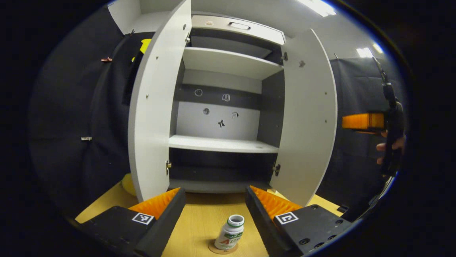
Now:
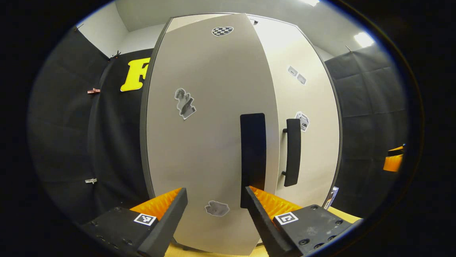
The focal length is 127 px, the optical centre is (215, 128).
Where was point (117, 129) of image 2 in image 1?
[122, 94]
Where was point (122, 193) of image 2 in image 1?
[113, 152]
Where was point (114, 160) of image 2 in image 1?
[113, 120]
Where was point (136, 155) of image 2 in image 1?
hidden
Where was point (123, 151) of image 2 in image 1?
[123, 112]
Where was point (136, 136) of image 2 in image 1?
hidden
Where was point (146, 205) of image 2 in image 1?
on the gripper
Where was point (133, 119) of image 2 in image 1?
hidden
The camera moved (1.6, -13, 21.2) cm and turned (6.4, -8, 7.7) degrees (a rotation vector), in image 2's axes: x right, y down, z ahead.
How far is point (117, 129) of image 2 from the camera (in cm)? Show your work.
In image 1: (122, 94)
Lens distortion: too large to triangulate
Depth ≈ 67.7 cm
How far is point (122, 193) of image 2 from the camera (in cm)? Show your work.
In image 1: (113, 152)
Lens distortion: too large to triangulate
Depth ≈ 63.8 cm
